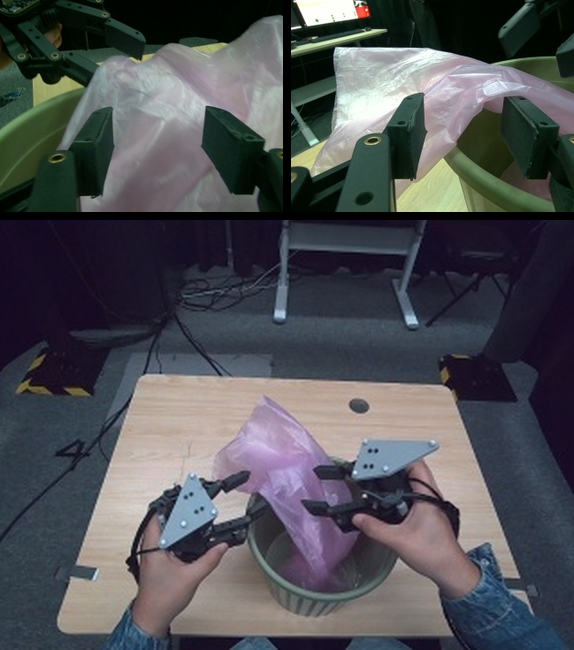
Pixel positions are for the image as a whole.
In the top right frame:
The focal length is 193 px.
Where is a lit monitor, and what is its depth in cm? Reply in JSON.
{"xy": [323, 10], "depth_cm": 165.3}
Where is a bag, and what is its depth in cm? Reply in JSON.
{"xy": [393, 75], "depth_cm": 17.9}
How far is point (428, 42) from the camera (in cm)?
152.5
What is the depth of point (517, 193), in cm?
7.7
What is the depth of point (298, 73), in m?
1.725
